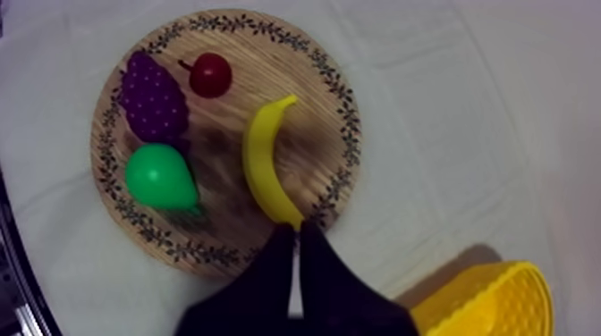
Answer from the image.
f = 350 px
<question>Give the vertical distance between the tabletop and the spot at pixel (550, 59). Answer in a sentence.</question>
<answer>It's 10.0 cm up.</answer>
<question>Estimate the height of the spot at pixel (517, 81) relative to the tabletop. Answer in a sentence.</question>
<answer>Its height is 3.1 cm.</answer>
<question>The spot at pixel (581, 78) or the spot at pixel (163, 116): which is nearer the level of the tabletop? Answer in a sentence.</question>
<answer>The spot at pixel (163, 116) is lower.</answer>
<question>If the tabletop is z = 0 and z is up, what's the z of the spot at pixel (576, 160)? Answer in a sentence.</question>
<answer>It's 8.3 cm up.</answer>
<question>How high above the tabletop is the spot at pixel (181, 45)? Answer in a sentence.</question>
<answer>It's 0.0 cm up.</answer>
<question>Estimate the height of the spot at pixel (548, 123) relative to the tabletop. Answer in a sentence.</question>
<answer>Its height is 5.5 cm.</answer>
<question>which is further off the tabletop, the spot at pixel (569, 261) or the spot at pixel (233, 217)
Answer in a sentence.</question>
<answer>The spot at pixel (569, 261) is higher.</answer>
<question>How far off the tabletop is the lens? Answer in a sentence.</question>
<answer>The camera is at 37.5 cm.</answer>
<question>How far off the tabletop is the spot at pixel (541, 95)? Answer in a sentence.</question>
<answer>Its height is 6.1 cm.</answer>
